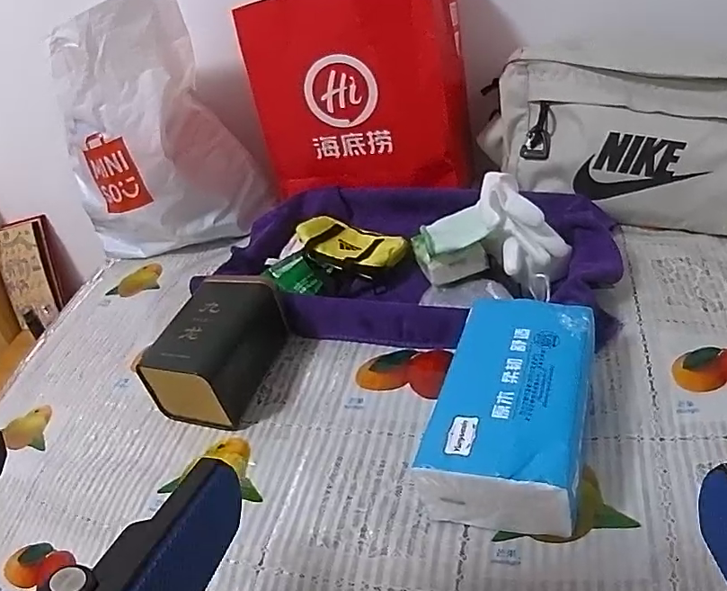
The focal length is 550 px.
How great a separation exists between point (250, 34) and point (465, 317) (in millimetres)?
402

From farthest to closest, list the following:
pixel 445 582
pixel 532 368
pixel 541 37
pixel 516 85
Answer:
pixel 541 37 → pixel 516 85 → pixel 532 368 → pixel 445 582

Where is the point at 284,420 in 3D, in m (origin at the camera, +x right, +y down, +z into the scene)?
(-0.063, 0.095, 0.420)

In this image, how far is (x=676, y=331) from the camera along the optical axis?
394 millimetres

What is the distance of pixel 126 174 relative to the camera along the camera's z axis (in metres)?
0.596

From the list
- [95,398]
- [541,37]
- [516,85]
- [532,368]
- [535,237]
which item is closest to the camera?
[532,368]

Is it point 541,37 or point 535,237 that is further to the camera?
point 541,37

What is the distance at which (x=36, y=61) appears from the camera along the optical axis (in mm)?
754

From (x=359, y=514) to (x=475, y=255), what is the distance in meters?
0.251

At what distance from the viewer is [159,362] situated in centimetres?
40.9

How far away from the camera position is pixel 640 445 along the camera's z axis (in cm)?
32.2

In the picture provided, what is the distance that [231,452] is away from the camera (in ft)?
1.324

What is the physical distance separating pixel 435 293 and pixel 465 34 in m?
0.354

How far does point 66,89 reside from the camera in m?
0.544

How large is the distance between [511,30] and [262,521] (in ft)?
1.964

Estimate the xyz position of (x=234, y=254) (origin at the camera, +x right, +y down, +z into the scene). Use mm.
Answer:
(-131, -41, 552)

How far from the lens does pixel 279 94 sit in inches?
23.71

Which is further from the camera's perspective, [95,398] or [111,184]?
[111,184]

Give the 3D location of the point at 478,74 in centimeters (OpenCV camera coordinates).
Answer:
(13.7, -28.1, 65.2)

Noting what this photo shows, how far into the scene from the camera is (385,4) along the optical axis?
0.509 metres

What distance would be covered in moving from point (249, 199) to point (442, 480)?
1.581ft

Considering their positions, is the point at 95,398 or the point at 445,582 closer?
the point at 445,582

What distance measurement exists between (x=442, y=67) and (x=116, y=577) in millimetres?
559
